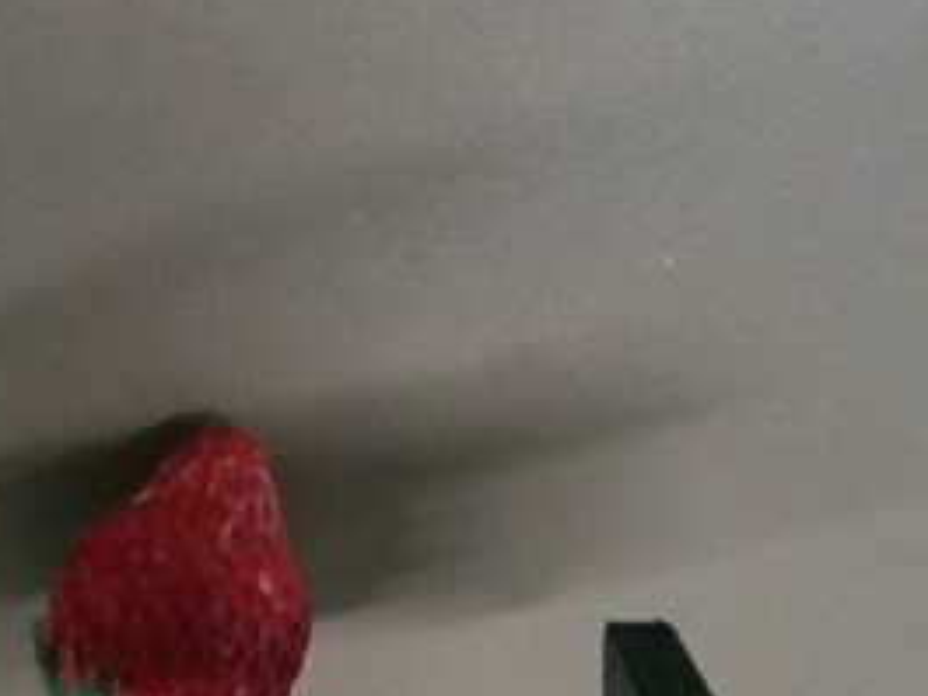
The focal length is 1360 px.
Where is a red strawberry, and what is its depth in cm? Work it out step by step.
Position in the image: (183, 603)
Opposite edges: (95, 523), (299, 659)
Apparent size = √((299 − 95)² + (659 − 523)²) = 245 px
Physical size ≈ 2.7 cm
Distance = focal length × physical size / apparent size = 1360 × 2.7 / 245 = 15.0 cm
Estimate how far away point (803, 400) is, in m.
0.17
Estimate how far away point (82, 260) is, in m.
0.15
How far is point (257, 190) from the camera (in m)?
0.15
